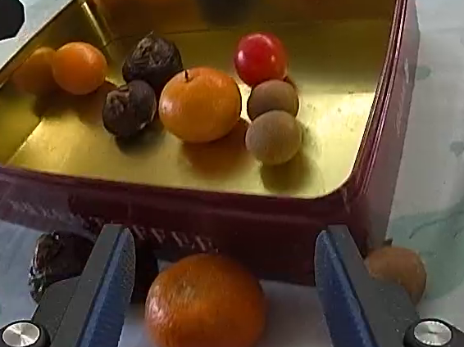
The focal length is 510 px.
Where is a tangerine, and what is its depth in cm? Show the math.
Position in the image: (76, 64)
Edge pixels: (79, 42), (79, 95)
Apparent span = 95 - 42 = 53 px
True span ~ 3.6 cm
Depth = focal length * true span / apparent span = 510 * 3.6 / 53 = 34.6 cm
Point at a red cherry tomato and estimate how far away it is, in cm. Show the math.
Position in the image: (258, 56)
Edge pixels: (234, 64), (285, 51)
Apparent span = sqrt((285 - 234)**2 + (64 - 51)**2) = 53 px
True span ~ 2.8 cm
Depth = focal length * true span / apparent span = 510 * 2.8 / 53 = 26.9 cm
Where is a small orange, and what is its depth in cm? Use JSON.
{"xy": [204, 311], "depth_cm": 15.1}
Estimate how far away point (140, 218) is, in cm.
18.9
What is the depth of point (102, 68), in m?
0.328
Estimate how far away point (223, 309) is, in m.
0.151
